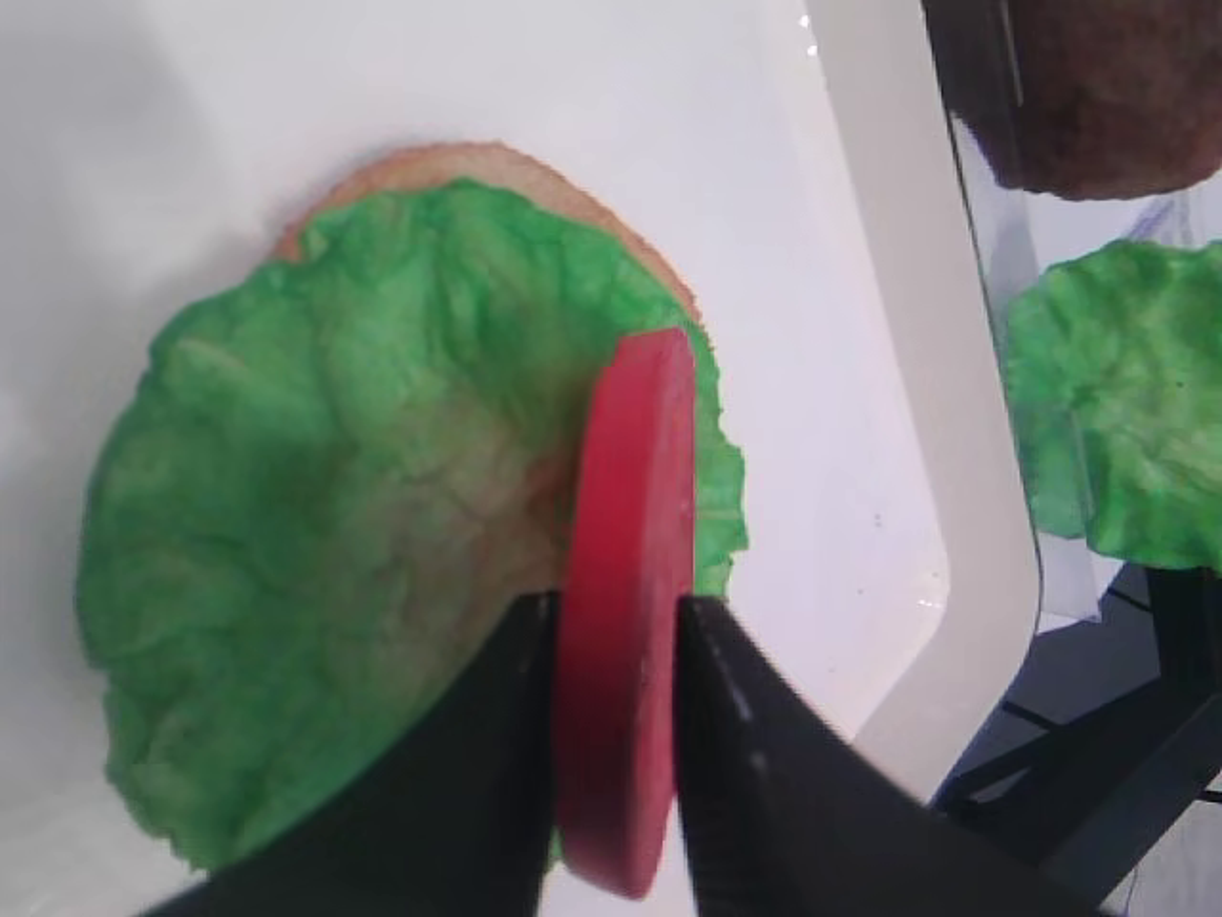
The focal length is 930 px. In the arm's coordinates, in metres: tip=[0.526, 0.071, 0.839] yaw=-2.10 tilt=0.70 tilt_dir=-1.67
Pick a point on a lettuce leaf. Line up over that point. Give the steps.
Lettuce leaf: pixel (363, 572)
Going straight down, the gripper lands at: (474, 570)
Offset right in the image ≈ -0.020 m
Offset up in the image ≈ 0.004 m
Image right, in the arm's axes = (cos(yaw), sin(yaw)) = (cos(-2.10), sin(-2.10)) = (-0.505, -0.863)
Image up, in the arm's axes = (-sin(yaw), cos(yaw)) = (0.863, -0.505)
Move = offset right · image right + offset up · image up = -0.020 · (-0.505, -0.863) + 0.004 · (0.863, -0.505) = (0.014, 0.015) m
Goal = tip + move = (0.526, 0.071) + (0.014, 0.015) = (0.540, 0.086) m
Length of the move = √(0.014² + 0.015²) = 0.021 m
Lined up to begin with (within 0.02 m)? 0.021 ≥ 0.02, so no
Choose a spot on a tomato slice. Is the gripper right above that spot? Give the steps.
Tomato slice: pixel (627, 612)
Going straight down, the gripper lands at: (474, 570)
Offset right in the image ≈ -0.014 m, after correcting for the viewing angle (in raw pixels, the point is right of the landing spot)
Offset up in the image ≈ 0.010 m, after correcting for the viewing angle (in raw pixels, the point is below the landing spot)
Image right, in the arm's axes = (cos(yaw), sin(yaw)) = (cos(-2.10), sin(-2.10)) = (-0.505, -0.863)
Image up, in the arm's axes = (-sin(yaw), cos(yaw)) = (0.863, -0.505)
Move = offset right · image right + offset up · image up = -0.014 · (-0.505, -0.863) + 0.010 · (0.863, -0.505) = (0.016, 0.007) m
Goal = tip + move = (0.526, 0.071) + (0.016, 0.007) = (0.542, 0.078) m
Length of the move = √(0.016² + 0.007²) = 0.017 m
Lined up (within 0.02 m)? 0.017 < 0.02, so yes
